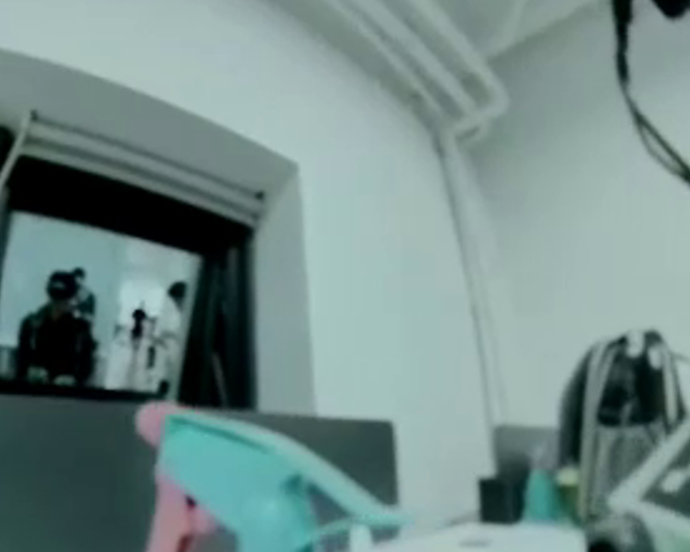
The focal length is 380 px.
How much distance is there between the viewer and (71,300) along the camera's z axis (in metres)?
1.012

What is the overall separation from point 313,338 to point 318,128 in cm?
79.7

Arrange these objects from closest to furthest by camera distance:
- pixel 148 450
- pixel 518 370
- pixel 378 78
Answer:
1. pixel 148 450
2. pixel 518 370
3. pixel 378 78

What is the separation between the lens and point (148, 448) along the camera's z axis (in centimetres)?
37.7

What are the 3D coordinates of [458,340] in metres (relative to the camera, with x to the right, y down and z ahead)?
(0.476, 0.253, 1.555)

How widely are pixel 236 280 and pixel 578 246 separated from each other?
1618 millimetres

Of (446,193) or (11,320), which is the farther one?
(446,193)

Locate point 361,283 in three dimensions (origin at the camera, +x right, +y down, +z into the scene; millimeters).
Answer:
(49, 21, 1146)

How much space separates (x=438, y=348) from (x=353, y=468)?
2.855 feet

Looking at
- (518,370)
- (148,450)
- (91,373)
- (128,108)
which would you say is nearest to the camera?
(148,450)

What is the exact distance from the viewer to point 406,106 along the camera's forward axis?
2.192 meters

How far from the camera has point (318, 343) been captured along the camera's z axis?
90.4 centimetres

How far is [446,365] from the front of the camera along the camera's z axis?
1.386 meters

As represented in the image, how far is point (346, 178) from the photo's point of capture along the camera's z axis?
1.327 meters

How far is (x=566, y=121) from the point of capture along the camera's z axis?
2.016 metres

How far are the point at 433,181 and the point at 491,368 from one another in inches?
38.51

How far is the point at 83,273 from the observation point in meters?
1.063

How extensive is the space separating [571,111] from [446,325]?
4.886ft

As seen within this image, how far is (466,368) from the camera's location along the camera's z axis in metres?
1.527

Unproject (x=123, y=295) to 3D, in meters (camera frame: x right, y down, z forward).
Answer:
(-0.733, 0.034, 1.143)

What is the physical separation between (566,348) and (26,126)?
2.129 meters

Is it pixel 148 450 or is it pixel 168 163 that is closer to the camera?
pixel 148 450

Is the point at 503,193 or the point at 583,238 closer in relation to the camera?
the point at 583,238
